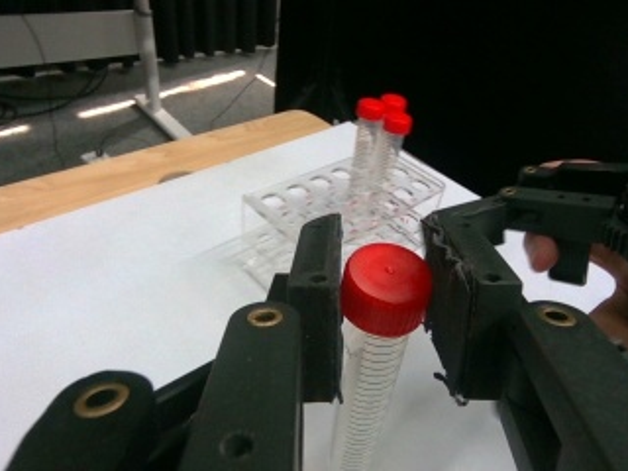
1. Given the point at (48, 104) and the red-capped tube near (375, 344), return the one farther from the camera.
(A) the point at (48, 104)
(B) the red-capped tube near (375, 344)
A
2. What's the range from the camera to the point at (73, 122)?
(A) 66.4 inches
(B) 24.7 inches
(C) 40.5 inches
A
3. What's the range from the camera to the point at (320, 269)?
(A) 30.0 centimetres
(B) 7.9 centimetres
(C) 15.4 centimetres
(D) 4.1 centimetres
B
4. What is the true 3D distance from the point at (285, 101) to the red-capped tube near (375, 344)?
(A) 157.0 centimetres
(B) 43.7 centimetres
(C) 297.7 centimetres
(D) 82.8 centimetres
A
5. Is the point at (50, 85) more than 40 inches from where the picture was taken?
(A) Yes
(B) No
A
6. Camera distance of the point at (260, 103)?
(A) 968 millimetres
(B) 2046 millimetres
B
